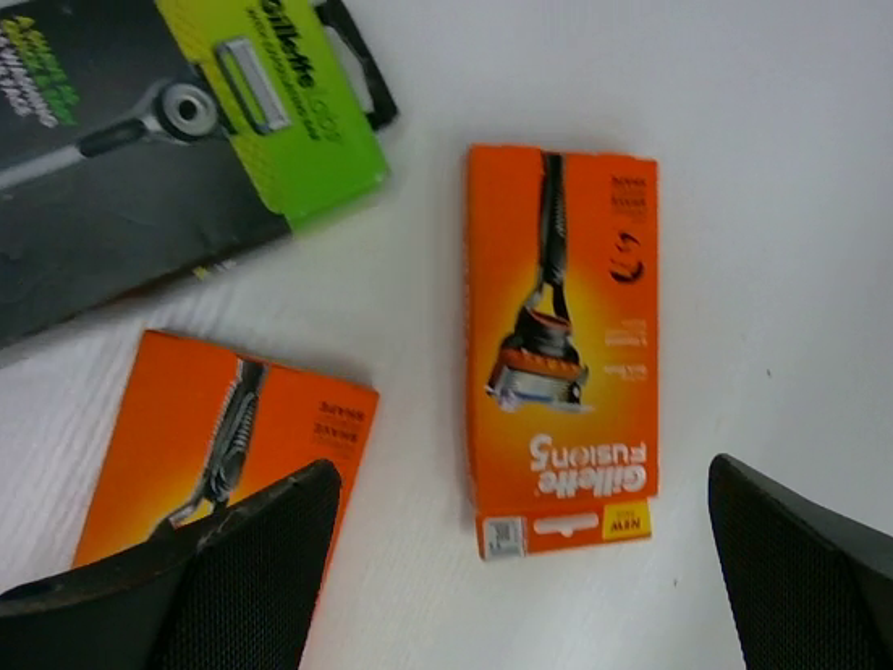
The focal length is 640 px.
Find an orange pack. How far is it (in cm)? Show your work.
Position in the image: (563, 225)
Opposite edges: (562, 154), (562, 547)
Span in the image = 547 - 154 = 393 px
Real span ≈ 19.6 cm
Depth = focal length × real span / span in the image = 640 × 19.6 / 393 = 31.9 cm
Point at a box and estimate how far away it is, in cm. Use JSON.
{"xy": [178, 133], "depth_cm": 22.7}
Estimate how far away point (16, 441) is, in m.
0.263
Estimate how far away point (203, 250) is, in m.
0.233
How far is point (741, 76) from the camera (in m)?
0.361
